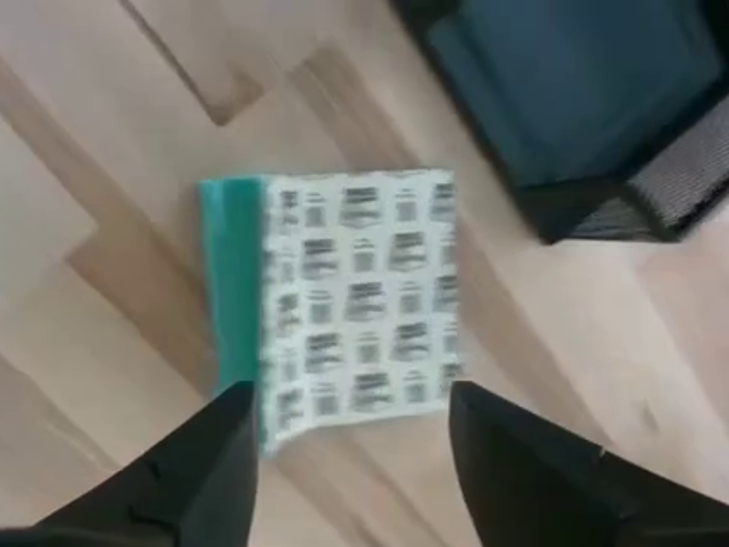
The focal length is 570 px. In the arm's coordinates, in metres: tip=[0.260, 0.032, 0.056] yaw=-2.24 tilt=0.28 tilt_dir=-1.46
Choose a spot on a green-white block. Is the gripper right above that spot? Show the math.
Green-white block: pixel (343, 286)
Where the gripper would land: (302, 333)
Gap right in the image ≈ 0.014 m
Gap up in the image ≈ 0.014 m
Image right, in the arm's axes = (cos(yaw), sin(yaw)) = (cos(-2.24), sin(-2.24)) = (-0.620, -0.784)
Image up, in the arm's axes = (-sin(yaw), cos(yaw)) = (0.784, -0.620)
Move = gap right × image right + gap up × image up = 0.014 × (-0.620, -0.784) + 0.014 × (0.784, -0.620) = (0.002, -0.020) m
New position = tip + move = (0.260, 0.032) + (0.002, -0.020) = (0.262, 0.012) m
Length of the move = √(0.002² + (-0.020)²) = 0.02010 m
Lined up (within 0.02 m)? 0.02010 ≥ 0.02, so no
